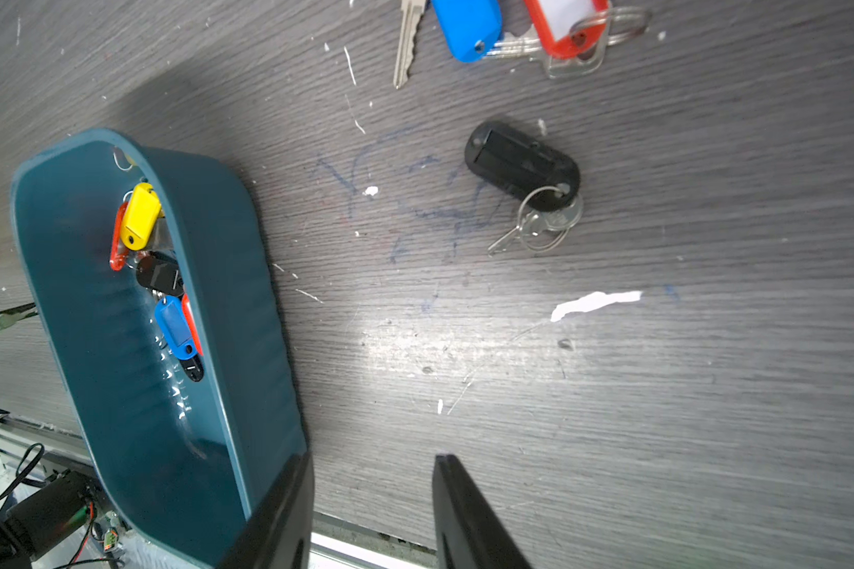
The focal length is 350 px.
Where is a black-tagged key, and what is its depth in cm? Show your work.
Pixel: (508, 157)
Endpoints: (470, 135), (575, 196)
Span in the image = sqrt((575 - 470)^2 + (196 - 135)^2) = 121 px
Actual span: about 4.9 cm
Depth = focal length * actual span / span in the image = 350 * 4.9 / 121 = 14.2 cm
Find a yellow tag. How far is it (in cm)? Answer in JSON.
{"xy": [142, 212], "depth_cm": 23.7}
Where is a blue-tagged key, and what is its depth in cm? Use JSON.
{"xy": [467, 9], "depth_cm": 13.6}
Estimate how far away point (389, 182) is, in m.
0.176
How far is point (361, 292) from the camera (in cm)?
20.1
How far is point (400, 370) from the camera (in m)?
0.201
